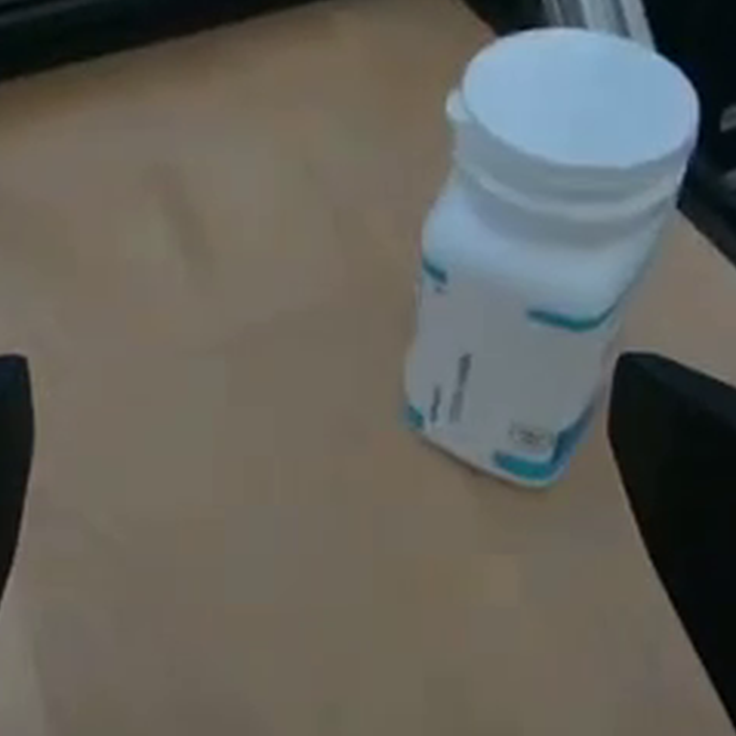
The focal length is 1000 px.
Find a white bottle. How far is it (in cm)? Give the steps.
Position in the image: (571, 109)
Edge pixels: (428, 215), (636, 281)
Size in pixels = √((636 - 428)² + (281 - 215)²) = 218 px
Real size ≈ 3.6 cm
Distance from the camera = focal length · real size / size in pixels = 1000 · 3.6 / 218 = 16.5 cm
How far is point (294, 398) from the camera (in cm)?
22.5
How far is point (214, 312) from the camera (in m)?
0.24
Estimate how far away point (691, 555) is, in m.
0.09
